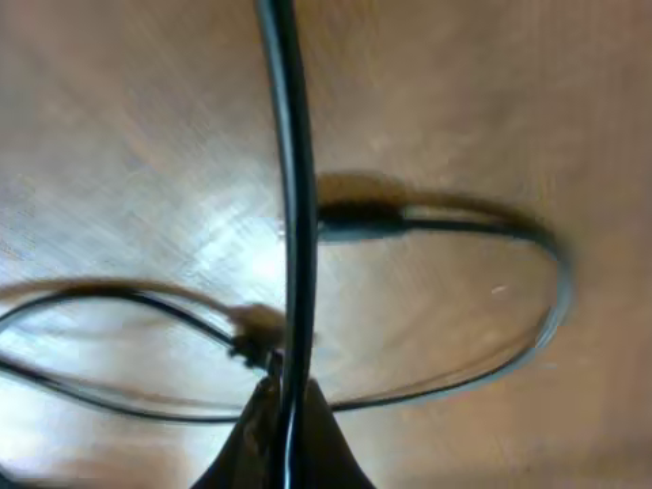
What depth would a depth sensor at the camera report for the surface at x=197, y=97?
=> 79 millimeters
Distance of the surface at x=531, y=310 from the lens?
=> 157 millimeters
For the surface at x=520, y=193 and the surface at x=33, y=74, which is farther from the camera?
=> the surface at x=520, y=193
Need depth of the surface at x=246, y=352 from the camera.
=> 149 millimeters
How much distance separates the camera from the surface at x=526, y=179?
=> 107 millimeters
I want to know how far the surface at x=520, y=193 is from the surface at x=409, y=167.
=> 31 millimeters
